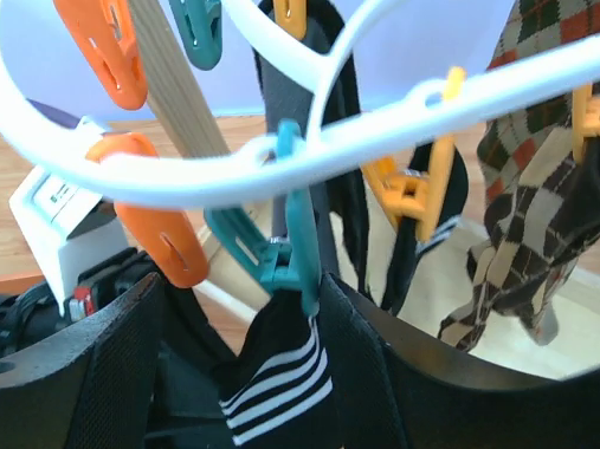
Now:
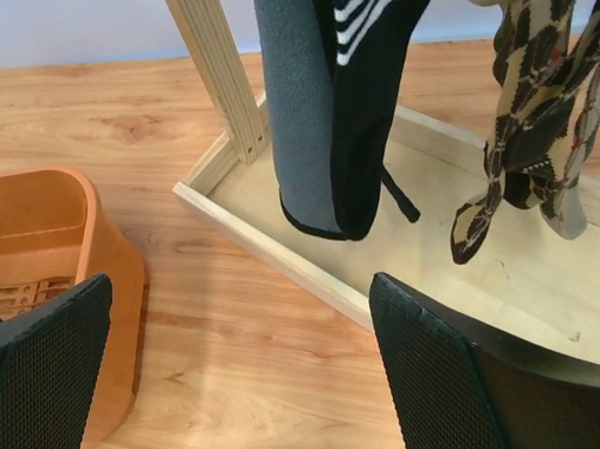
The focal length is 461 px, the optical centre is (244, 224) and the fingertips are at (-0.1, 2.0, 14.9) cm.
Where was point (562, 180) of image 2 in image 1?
[539, 311]
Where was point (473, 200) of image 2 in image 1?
[458, 314]
